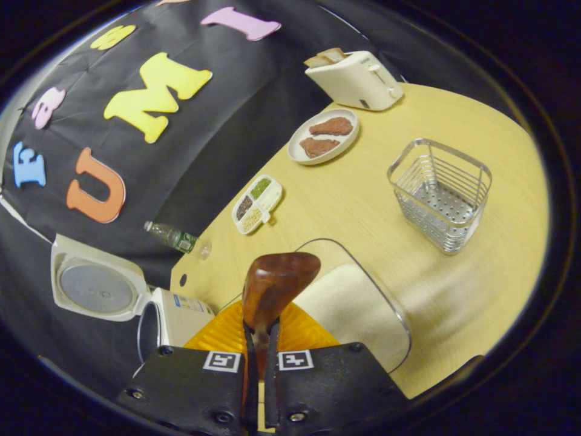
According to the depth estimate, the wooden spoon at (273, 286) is 7.8 centimeters from the camera.
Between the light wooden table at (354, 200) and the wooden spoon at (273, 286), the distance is 28.2 centimeters.
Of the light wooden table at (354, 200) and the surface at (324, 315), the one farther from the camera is the light wooden table at (354, 200).
